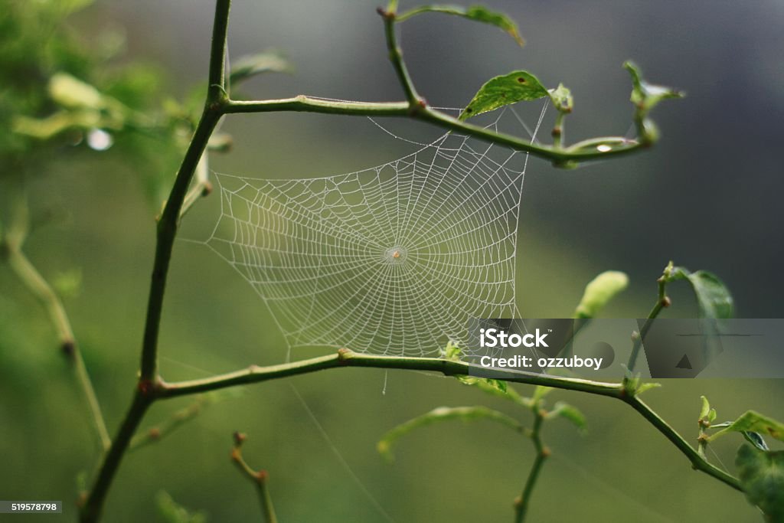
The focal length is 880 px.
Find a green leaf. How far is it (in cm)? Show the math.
Position in the image: (441, 417)
Endpoints: (378, 442), (514, 419)
Apparent size = √((514 - 378)² + (442 - 419)²) = 138 px
Actual size ≈ 5.2 cm
Depth = focal length · actual size / apparent size = 880 · 5.2 / 138 = 33.2 cm
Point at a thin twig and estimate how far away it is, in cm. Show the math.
Position in the image: (167, 425)
Endpoints: (128, 450), (204, 402)
Apparent size = √((204 - 128)² + (450 - 402)²) = 90 px
Actual size ≈ 3.8 cm
Depth = focal length · actual size / apparent size = 880 · 3.8 / 90 = 37.2 cm
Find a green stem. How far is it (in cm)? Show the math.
Position in the image: (438, 367)
Endpoints: (161, 382), (739, 485)
Apparent size = √((739 - 161)² + (485 - 382)²) = 587 px
Actual size ≈ 17.6 cm
Depth = focal length · actual size / apparent size = 880 · 17.6 / 587 = 26.4 cm
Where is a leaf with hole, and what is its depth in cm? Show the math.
Position in the image: (504, 93)
Endpoints: (460, 113), (540, 82)
Apparent size = √((540 - 460)² + (113 - 82)²) = 86 px
Actual size ≈ 2.5 cm
Depth = focal length · actual size / apparent size = 880 · 2.5 / 86 = 25.6 cm
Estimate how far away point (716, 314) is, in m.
0.248
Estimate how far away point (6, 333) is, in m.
0.471
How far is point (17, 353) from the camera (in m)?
0.472
